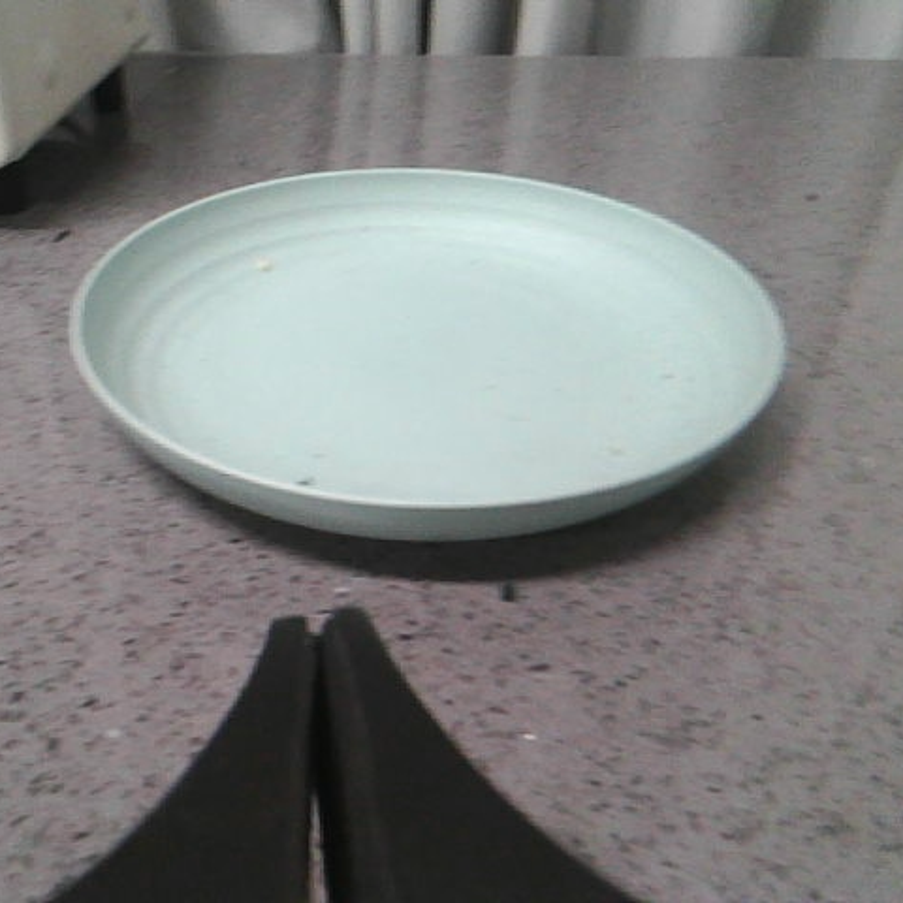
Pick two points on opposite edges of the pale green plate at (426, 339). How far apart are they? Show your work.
True size ≈ 18.6 cm
Opposite edges: (72, 354), (785, 354)
Size in the image = 785 - 72 = 713 px
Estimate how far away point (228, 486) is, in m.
0.209
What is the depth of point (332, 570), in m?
0.216
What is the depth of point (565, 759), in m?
0.175
